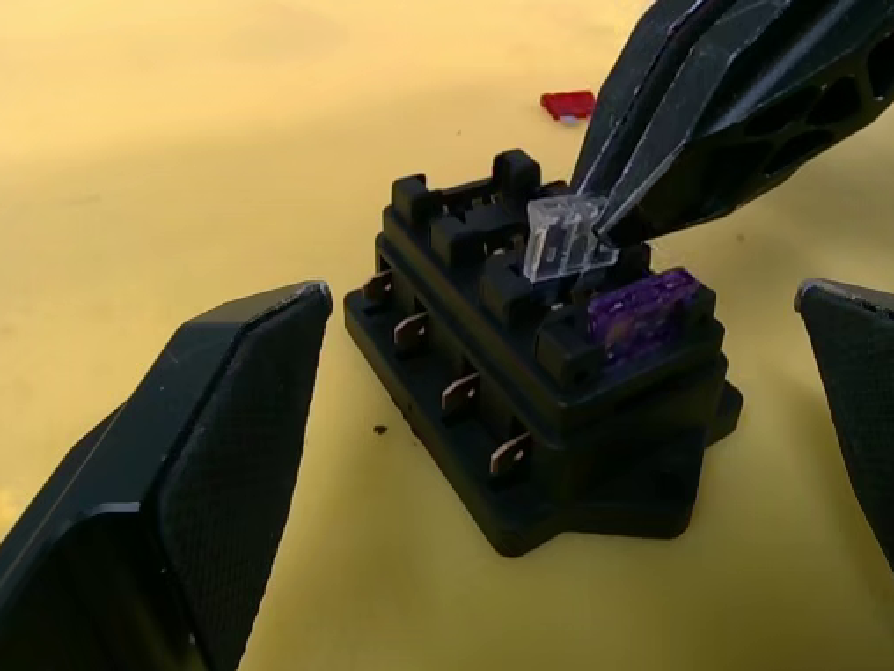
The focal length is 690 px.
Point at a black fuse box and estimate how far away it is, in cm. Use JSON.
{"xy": [555, 439], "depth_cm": 10.1}
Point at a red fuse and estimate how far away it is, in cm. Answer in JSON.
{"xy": [562, 104], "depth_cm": 23.9}
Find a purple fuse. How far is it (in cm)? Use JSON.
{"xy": [632, 319], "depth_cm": 9.9}
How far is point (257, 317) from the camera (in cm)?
8.0
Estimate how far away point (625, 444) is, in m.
0.106
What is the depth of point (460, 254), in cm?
12.3
